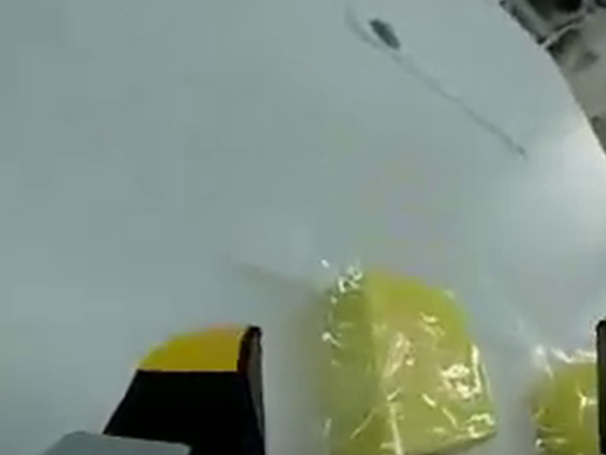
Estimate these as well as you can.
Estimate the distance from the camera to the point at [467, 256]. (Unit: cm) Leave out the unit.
35.9
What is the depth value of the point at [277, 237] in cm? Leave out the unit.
25.3
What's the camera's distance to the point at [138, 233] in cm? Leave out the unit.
20.4
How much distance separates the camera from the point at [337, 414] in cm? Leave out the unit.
19.6
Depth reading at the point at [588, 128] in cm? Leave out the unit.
93.3
